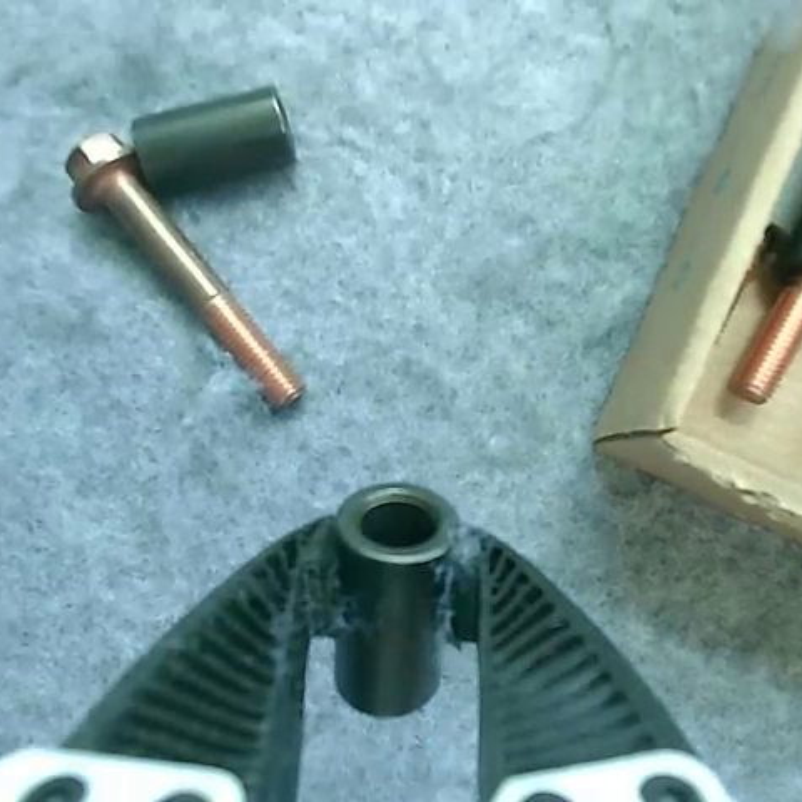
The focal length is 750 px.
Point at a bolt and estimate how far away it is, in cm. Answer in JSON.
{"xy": [102, 167], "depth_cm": 17.0}
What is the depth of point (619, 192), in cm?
18.9
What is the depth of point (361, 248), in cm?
18.5
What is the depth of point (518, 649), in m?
0.098
